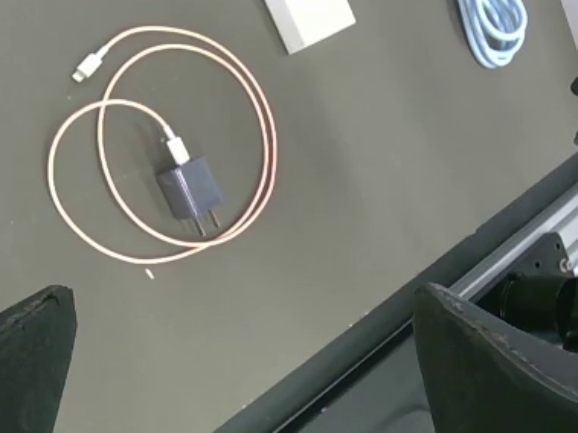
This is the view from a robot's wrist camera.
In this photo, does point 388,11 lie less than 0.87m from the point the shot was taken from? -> yes
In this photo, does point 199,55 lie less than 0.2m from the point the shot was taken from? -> no
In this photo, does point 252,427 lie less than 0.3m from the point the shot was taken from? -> no
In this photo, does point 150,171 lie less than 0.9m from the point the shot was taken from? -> yes
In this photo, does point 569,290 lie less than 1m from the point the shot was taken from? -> yes
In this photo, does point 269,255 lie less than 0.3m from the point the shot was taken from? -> no
